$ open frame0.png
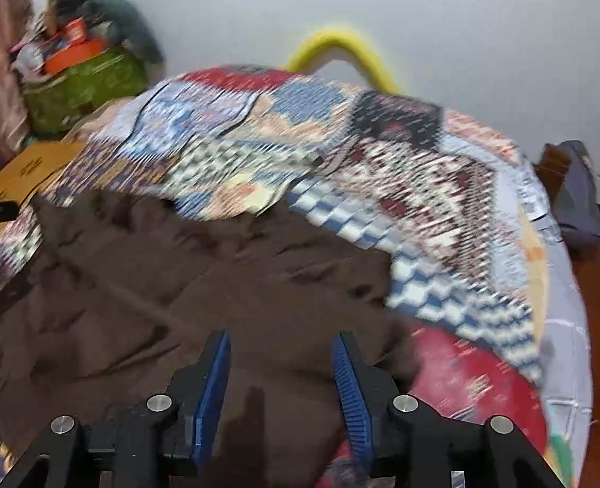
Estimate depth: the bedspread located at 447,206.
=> approx. 35.4 cm
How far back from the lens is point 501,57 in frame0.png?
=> approx. 89.9 cm
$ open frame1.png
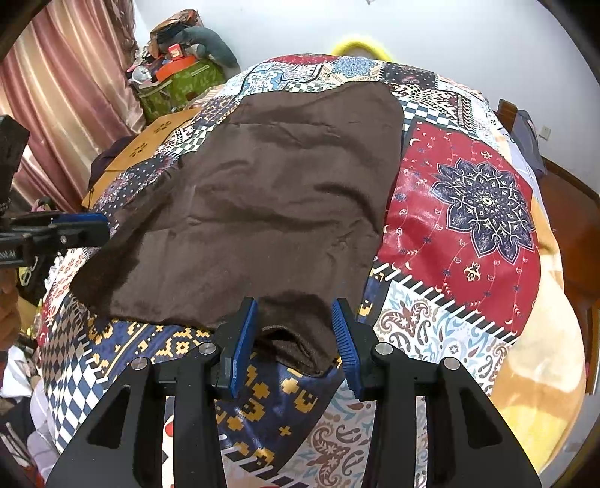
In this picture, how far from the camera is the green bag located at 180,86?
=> approx. 108.4 cm
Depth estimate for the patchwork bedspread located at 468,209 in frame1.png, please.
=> approx. 14.1 cm
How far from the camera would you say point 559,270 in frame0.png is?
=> approx. 30.5 cm
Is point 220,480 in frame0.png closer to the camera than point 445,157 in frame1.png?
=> yep
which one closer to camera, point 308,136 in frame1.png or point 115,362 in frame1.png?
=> point 115,362 in frame1.png
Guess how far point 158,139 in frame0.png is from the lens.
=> approx. 50.9 cm
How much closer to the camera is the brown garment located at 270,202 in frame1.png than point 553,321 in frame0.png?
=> 6.7 cm
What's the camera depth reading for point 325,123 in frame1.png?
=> approx. 23.5 cm
